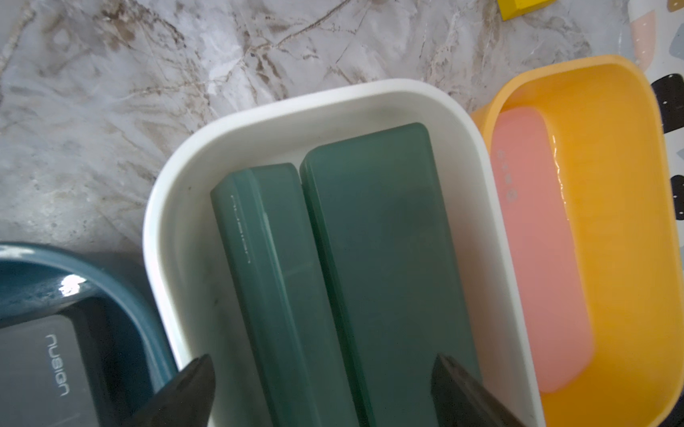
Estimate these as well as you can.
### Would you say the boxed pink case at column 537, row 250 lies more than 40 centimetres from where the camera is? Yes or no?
no

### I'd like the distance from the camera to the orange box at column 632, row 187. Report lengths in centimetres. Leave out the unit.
22.0

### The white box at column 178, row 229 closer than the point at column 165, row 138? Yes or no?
yes

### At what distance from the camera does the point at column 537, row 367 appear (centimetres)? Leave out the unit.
22.6

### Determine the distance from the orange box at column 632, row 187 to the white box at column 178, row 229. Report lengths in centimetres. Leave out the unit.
31.1

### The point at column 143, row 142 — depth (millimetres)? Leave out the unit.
147

